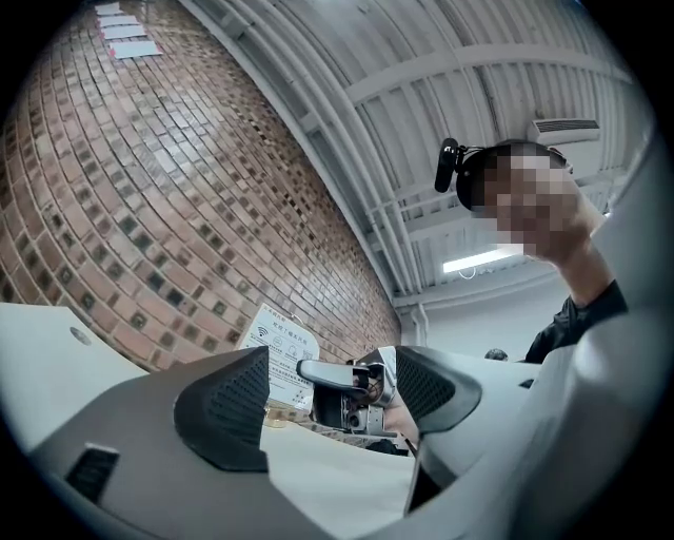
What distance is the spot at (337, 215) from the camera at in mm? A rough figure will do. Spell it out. one thousand four hundred seventy millimetres
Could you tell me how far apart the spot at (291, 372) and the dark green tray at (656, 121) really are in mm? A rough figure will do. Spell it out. not visible
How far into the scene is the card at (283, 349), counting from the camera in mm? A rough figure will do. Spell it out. one hundred ninety-two millimetres
